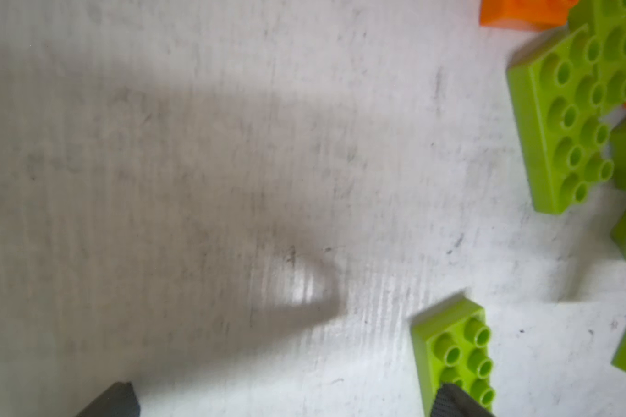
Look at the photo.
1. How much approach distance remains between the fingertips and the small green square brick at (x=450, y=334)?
31mm.
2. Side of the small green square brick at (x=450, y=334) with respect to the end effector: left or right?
Right.
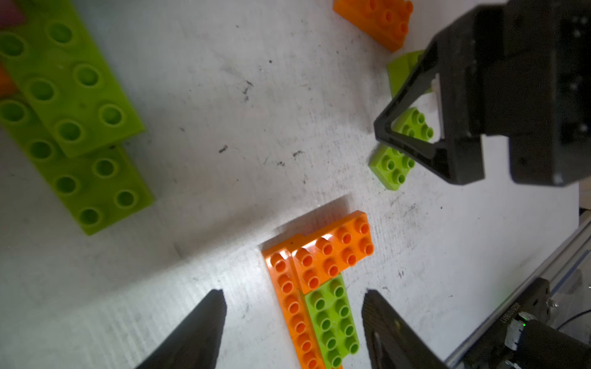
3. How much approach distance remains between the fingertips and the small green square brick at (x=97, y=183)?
25mm.
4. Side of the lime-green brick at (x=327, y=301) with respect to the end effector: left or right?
Right.
